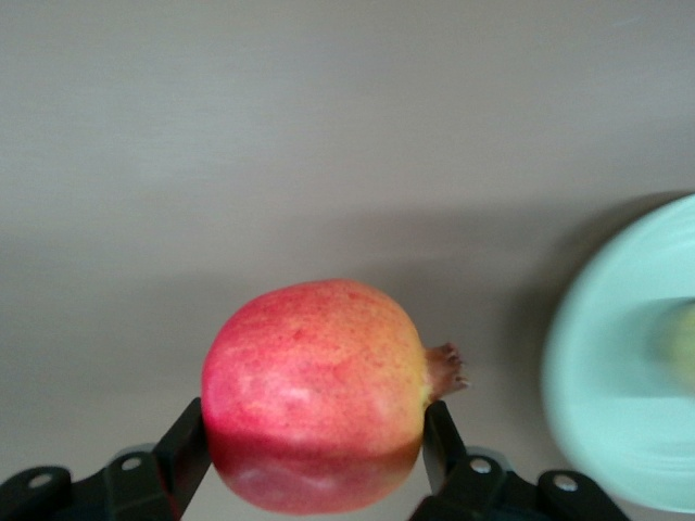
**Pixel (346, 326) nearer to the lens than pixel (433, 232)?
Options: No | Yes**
Yes

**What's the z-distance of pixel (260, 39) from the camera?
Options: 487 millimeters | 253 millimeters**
253 millimeters

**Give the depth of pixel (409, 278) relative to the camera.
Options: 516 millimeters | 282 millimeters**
282 millimeters

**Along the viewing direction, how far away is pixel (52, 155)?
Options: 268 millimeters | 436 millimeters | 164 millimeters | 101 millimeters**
268 millimeters

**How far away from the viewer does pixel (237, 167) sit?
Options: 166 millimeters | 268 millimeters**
268 millimeters

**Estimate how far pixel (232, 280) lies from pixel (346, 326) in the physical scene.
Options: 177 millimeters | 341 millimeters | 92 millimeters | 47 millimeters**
177 millimeters

